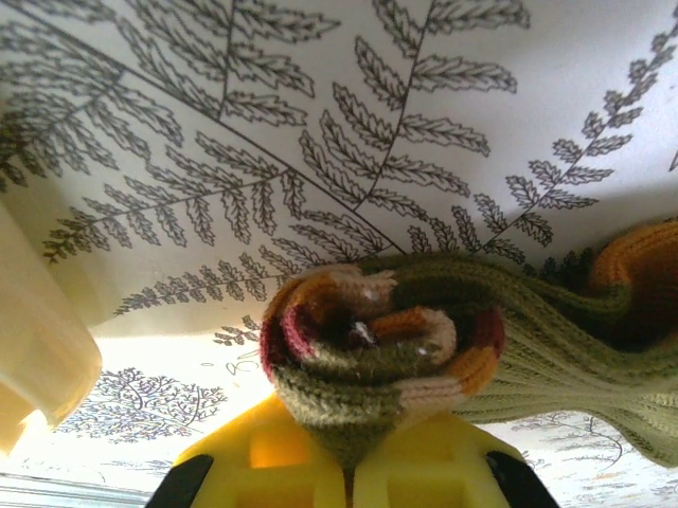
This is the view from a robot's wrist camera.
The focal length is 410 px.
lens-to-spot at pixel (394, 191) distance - 6.4 centimeters
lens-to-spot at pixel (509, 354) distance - 8.4 centimeters
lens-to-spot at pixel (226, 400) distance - 12.3 centimeters
